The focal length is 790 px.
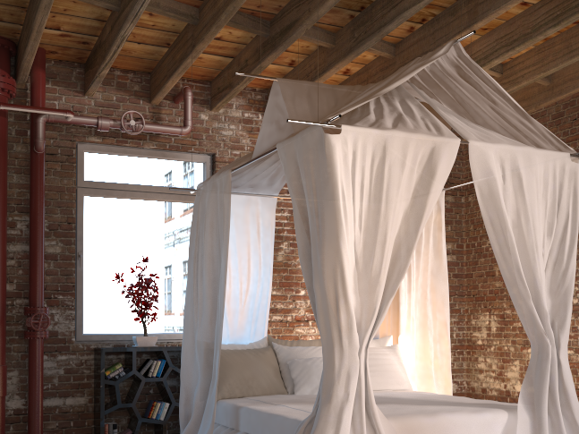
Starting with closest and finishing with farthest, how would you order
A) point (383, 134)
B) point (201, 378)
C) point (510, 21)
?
point (383, 134), point (201, 378), point (510, 21)

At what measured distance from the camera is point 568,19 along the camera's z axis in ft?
19.3

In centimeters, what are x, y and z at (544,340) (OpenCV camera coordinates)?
(156, 75, 471)

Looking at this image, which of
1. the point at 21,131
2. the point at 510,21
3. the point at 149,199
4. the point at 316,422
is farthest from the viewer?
the point at 149,199

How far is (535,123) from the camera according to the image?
492 centimetres

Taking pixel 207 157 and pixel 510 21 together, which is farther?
pixel 207 157

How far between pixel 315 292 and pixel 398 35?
3263 millimetres

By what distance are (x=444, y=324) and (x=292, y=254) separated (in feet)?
7.05

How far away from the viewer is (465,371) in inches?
340

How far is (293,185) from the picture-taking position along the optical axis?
182 inches

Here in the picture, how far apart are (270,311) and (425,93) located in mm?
3209

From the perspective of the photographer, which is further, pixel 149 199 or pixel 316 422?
pixel 149 199

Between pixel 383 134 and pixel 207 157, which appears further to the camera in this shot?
pixel 207 157

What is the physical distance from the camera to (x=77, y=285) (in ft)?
23.3

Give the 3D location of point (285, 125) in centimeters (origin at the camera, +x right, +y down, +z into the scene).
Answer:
(-3, -63, 560)

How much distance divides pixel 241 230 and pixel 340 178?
2277 millimetres

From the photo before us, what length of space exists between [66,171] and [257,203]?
1865 millimetres

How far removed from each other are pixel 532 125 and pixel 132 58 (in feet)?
12.3

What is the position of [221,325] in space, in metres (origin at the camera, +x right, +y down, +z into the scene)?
(-0.46, 0.75, 5.41)

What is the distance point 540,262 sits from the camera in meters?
4.72

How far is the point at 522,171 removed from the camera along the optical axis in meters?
4.74

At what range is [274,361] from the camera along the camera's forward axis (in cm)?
610

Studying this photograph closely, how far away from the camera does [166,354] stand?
698 centimetres
